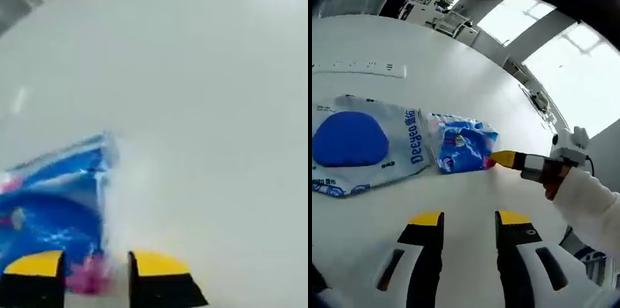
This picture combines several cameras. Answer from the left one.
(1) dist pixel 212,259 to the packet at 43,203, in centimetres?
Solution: ~10.9 cm
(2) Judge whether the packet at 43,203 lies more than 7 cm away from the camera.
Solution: yep
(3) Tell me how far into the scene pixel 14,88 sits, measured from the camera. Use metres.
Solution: ~0.316 m
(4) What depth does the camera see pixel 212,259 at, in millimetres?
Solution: ~114 mm
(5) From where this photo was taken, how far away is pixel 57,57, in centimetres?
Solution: ~30.7 cm
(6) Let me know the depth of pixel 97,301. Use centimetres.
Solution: ~11.9 cm
